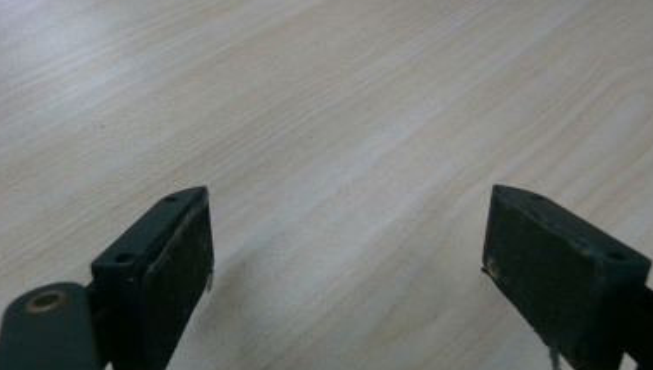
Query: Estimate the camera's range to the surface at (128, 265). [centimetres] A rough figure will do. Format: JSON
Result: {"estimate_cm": 6}
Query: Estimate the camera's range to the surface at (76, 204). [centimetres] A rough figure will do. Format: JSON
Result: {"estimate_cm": 12}
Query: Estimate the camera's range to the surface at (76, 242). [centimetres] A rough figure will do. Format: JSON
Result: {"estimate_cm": 12}
